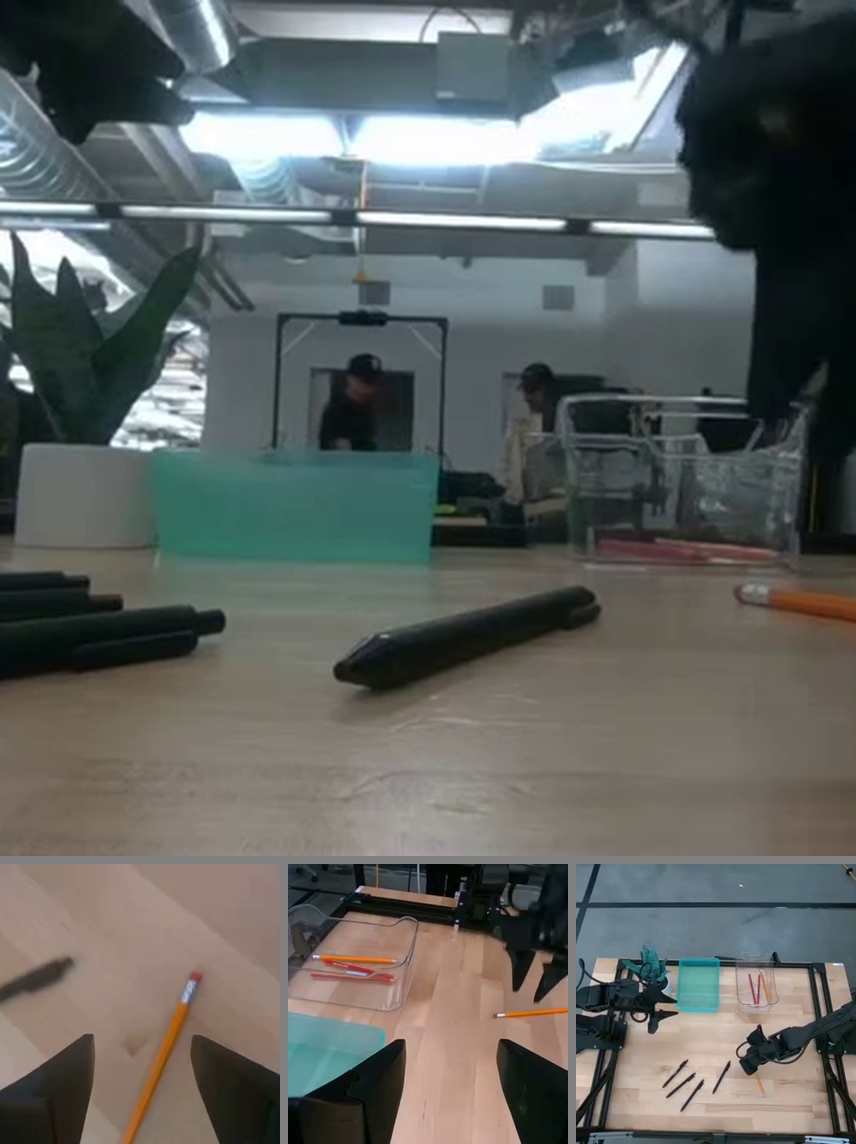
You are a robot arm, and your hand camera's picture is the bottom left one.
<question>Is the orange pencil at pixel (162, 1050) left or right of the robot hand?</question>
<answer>right</answer>
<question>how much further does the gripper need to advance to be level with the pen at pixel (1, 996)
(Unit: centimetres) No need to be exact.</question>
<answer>8</answer>
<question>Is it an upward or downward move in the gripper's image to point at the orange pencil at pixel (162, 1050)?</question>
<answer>down</answer>
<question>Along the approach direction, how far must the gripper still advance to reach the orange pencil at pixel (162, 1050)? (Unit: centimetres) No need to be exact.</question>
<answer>4</answer>
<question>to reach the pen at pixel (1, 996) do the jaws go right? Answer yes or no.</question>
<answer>No.</answer>
